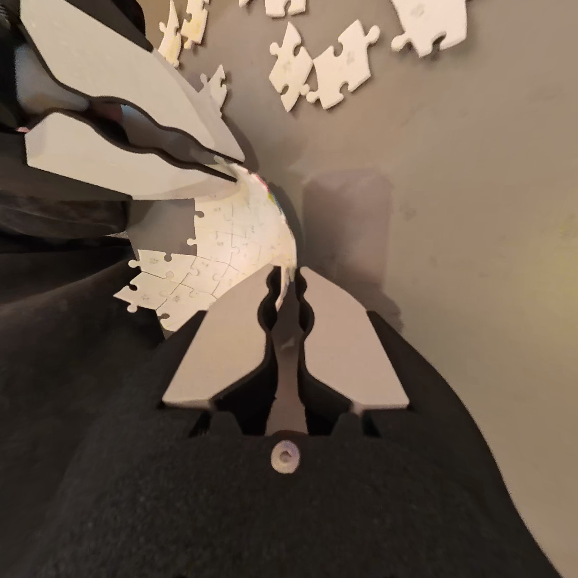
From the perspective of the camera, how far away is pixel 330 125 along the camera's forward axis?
0.453ft

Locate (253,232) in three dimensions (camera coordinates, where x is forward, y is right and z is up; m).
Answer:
(0.171, -0.025, 0.040)

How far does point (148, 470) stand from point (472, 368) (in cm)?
14.0

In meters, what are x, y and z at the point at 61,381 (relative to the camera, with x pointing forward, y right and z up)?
(0.214, -0.200, -0.081)

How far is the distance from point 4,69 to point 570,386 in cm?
26.8

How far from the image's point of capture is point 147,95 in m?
0.108

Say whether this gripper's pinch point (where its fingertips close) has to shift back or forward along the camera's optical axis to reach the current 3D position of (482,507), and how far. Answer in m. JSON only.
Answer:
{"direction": "back", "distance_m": 0.097}

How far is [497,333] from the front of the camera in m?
0.113

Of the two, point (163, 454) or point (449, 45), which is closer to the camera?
point (163, 454)

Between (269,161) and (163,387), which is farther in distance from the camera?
(269,161)

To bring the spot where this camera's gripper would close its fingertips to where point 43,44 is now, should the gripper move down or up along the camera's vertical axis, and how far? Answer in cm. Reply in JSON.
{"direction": "up", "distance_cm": 8.3}

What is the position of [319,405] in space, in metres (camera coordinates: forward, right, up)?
(0.071, 0.009, -0.034)

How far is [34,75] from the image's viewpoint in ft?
0.356

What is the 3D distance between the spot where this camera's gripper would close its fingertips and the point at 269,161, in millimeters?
80

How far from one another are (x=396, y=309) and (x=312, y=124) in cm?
11.9

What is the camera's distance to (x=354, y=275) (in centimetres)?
14.6

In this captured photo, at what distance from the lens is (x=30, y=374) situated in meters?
0.203

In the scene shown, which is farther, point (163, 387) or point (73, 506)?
point (163, 387)

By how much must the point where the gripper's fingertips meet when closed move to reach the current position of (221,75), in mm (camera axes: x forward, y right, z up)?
(27, -47, 139)

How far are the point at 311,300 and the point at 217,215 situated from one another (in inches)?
4.52

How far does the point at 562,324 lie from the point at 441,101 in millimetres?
109

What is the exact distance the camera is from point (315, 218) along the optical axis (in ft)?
0.503

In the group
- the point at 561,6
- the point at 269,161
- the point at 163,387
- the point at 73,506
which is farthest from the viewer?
the point at 269,161

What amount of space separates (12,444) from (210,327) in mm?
231

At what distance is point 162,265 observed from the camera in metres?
0.192

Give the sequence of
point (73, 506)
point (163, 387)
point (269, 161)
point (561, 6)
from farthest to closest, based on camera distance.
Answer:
1. point (269, 161)
2. point (561, 6)
3. point (163, 387)
4. point (73, 506)

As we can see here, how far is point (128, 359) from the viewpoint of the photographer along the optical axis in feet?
0.826
